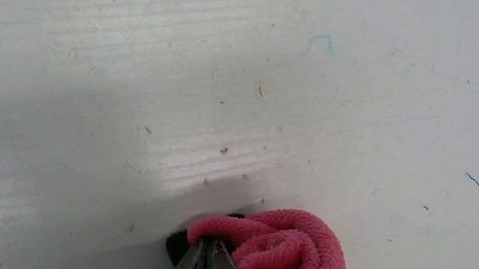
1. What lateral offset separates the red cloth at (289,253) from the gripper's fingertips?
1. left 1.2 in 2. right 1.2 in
2
